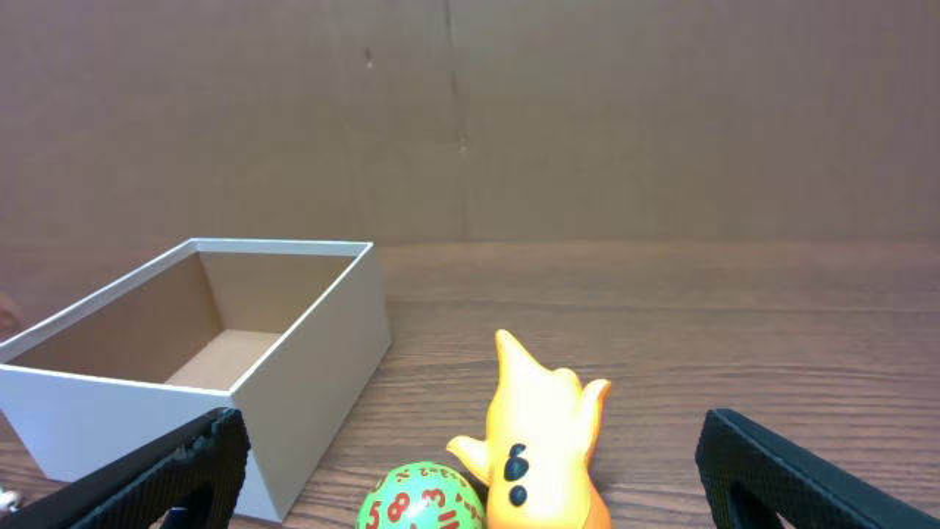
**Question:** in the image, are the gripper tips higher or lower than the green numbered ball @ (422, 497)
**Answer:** higher

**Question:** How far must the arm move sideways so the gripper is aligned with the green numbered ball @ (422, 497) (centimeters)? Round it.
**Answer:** left 2 cm

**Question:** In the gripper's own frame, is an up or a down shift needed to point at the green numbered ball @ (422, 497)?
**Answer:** down

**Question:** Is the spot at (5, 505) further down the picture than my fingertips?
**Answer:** yes

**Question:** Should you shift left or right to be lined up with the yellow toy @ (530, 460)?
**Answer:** right

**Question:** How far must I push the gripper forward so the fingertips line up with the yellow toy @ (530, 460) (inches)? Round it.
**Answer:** 4 in

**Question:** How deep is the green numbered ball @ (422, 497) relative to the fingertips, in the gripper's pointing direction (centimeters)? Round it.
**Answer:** 8 cm

